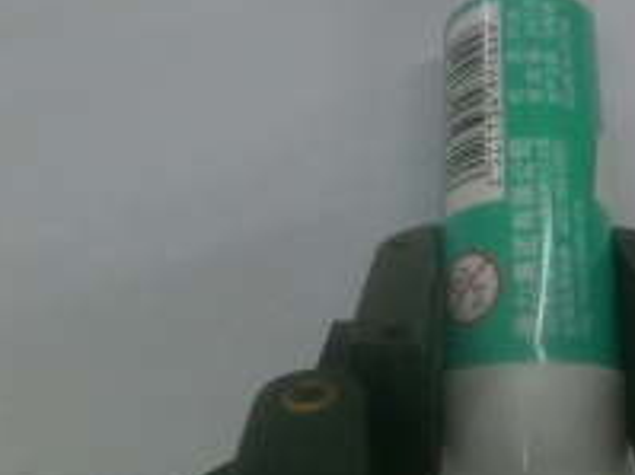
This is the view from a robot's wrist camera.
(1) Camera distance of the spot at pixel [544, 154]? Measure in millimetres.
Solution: It's about 83 millimeters away.
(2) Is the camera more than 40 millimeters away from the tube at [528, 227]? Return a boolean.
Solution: True
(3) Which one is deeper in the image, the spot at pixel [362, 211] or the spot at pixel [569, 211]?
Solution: The spot at pixel [362, 211] is the more distant one.
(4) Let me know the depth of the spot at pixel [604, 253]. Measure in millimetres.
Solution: The spot at pixel [604, 253] sits about 83 millimeters away.
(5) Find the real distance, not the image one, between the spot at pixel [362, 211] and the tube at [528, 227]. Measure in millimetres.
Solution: I get 48 millimeters.
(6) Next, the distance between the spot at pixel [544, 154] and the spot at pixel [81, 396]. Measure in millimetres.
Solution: The distance is about 84 millimeters.
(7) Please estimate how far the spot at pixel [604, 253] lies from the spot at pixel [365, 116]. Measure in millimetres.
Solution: Approximately 62 millimeters.
